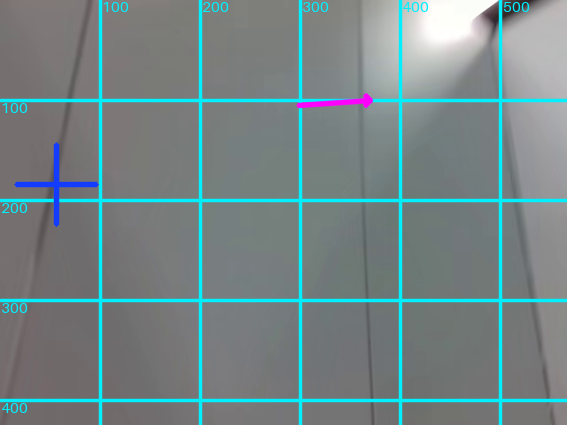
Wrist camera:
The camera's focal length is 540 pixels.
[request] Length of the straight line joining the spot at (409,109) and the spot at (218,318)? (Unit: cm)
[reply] 46.3 cm
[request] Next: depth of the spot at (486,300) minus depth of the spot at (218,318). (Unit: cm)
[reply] 28.8 cm
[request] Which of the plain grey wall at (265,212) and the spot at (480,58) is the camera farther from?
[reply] the spot at (480,58)
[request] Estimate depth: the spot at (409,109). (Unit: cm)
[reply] 81.7 cm
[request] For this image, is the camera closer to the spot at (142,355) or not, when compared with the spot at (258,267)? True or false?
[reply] true
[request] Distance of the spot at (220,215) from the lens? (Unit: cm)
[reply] 56.6 cm
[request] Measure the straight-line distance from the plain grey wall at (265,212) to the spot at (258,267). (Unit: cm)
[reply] 6.3 cm
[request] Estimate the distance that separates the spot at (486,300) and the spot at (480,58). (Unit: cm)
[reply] 45.0 cm
